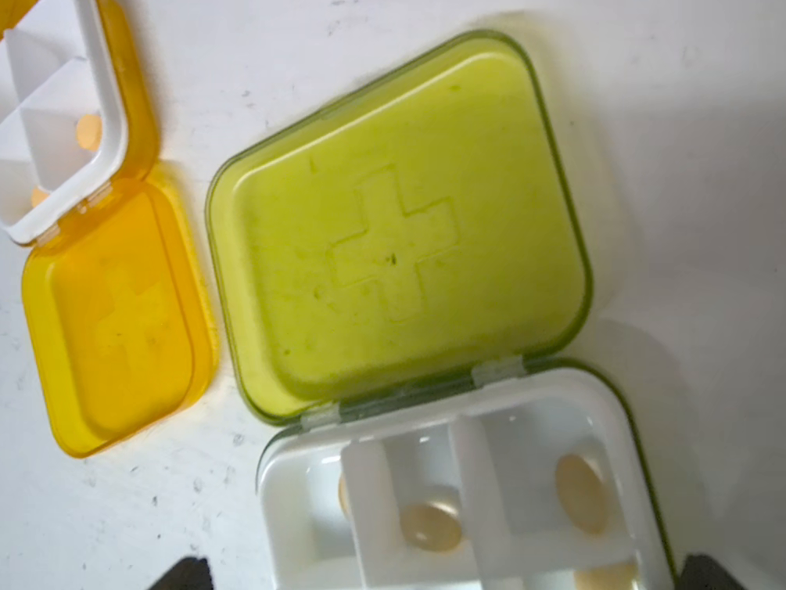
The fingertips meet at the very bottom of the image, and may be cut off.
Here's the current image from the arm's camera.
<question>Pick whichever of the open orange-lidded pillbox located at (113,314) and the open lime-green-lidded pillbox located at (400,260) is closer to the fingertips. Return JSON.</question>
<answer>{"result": "open lime-green-lidded pillbox"}</answer>
